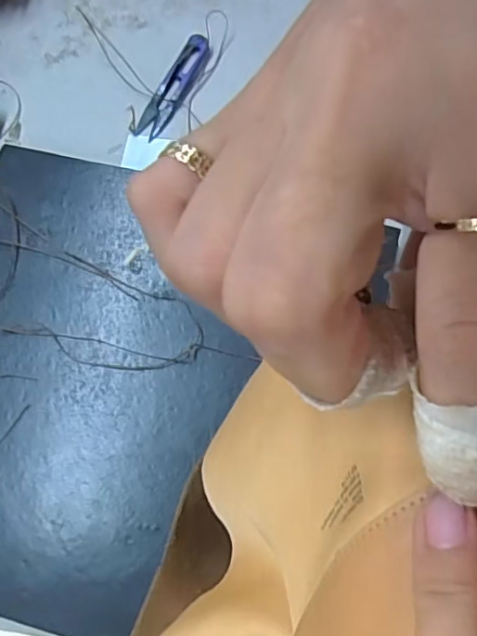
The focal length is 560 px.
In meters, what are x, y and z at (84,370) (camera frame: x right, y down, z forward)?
(-0.099, 0.036, 0.380)

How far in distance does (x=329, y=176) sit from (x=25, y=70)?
1.586 feet

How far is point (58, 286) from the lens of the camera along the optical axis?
0.399 m

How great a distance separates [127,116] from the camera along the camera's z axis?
0.463 m

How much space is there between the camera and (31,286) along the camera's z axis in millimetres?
401

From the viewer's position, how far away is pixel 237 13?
47.3cm

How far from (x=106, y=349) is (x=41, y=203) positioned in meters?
0.122

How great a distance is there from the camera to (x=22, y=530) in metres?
0.353

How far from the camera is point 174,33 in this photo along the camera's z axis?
1.581ft

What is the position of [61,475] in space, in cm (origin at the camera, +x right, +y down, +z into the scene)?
(-10.8, 10.0, 36.1)

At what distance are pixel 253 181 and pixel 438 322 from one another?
39 millimetres

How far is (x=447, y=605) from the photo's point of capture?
110 mm

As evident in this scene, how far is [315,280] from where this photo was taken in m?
0.076

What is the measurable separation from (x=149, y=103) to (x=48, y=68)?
0.095m

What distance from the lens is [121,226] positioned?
0.408 meters

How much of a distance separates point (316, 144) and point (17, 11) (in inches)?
20.26

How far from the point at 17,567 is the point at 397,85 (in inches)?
14.02

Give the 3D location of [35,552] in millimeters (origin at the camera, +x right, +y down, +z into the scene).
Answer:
(-120, 142, 348)
